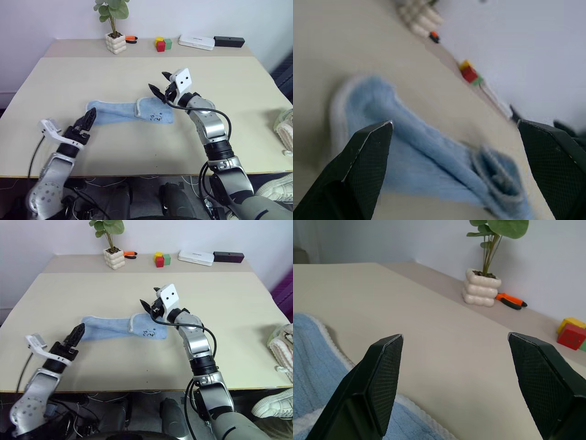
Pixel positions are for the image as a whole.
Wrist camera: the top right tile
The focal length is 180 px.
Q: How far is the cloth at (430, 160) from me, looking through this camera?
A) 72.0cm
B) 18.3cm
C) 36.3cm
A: B) 18.3cm
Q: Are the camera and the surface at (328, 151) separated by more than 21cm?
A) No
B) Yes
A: A) No
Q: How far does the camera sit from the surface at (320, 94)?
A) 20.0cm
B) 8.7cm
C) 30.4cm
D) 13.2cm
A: D) 13.2cm
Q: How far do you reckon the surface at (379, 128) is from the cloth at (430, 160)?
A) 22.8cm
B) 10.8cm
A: B) 10.8cm
